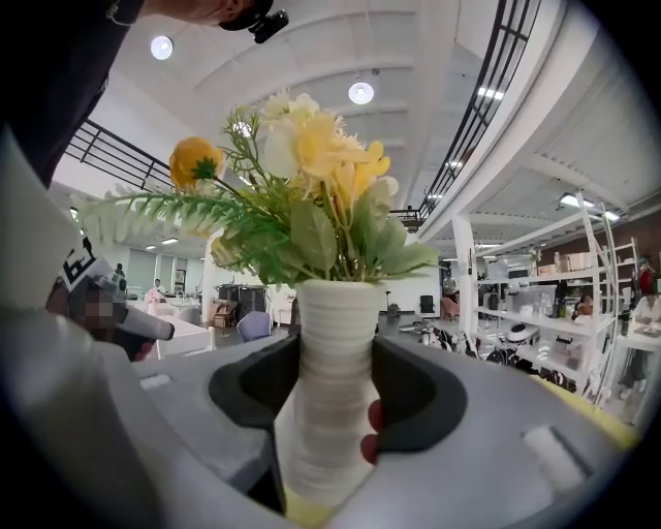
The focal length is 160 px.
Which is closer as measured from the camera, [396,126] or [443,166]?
[443,166]

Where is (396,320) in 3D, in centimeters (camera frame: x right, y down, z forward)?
(195.9, 188.2, 455.3)

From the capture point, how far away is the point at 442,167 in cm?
280.0

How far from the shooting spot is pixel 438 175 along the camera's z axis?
3084 millimetres

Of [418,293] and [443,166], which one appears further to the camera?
[418,293]

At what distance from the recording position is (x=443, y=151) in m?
4.341

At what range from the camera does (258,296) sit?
3422 mm

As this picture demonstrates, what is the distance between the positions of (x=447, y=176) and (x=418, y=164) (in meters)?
1.789

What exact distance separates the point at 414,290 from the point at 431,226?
2786 millimetres

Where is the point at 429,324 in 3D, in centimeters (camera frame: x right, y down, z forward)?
(252.5, 169.5, 360.3)

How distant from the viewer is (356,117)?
394.1 cm

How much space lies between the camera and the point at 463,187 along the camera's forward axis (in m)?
1.942

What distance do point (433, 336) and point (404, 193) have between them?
20.524 feet

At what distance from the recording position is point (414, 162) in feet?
14.519

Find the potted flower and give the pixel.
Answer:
[332,331]

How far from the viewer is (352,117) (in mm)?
3943

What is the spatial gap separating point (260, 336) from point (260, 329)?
0.098 m

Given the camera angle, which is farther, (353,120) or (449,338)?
(353,120)
